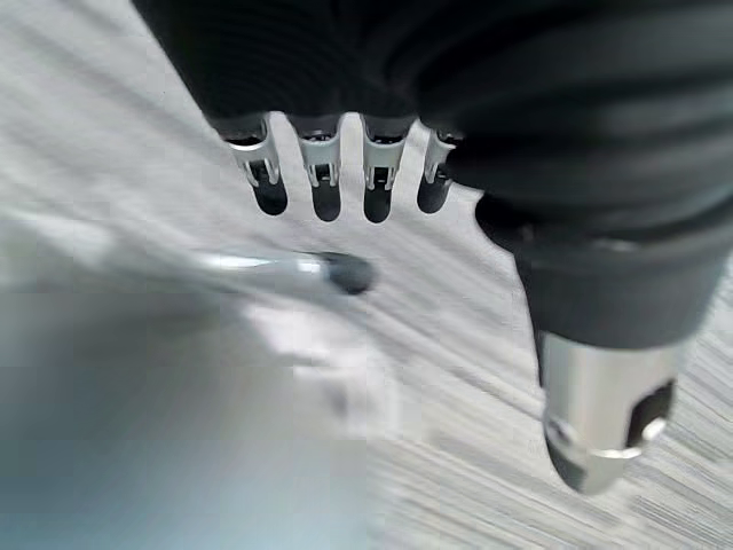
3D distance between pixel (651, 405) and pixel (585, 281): 3.7 centimeters
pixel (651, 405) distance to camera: 7.7 centimeters
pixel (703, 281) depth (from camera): 6.4 centimeters
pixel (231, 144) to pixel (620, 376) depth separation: 6.7 centimeters
